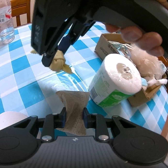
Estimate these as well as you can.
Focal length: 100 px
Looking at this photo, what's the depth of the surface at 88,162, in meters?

0.037

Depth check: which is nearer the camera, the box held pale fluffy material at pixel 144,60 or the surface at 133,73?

surface at 133,73

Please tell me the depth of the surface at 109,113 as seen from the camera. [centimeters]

24.3

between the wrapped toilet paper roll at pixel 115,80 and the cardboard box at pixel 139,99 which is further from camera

cardboard box

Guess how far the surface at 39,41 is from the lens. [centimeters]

7.8

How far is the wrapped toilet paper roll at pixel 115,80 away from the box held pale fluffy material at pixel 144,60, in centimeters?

19.4

